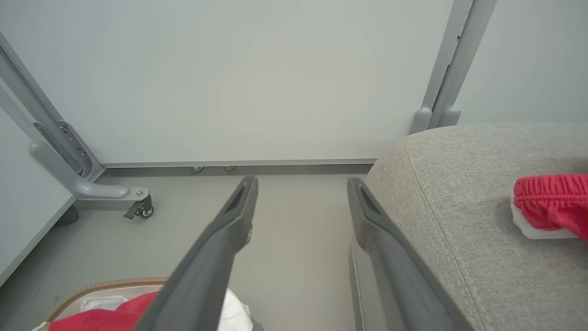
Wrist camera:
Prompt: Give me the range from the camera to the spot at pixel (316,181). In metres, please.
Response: About 0.692 m

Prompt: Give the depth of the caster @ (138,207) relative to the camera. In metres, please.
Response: About 0.594 m

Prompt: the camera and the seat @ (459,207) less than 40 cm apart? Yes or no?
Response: Yes

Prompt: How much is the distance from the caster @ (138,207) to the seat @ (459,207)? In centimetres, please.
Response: About 69.1 cm

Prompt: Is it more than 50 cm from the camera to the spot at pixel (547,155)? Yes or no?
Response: No

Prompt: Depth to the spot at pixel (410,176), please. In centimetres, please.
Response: About 25.5 cm

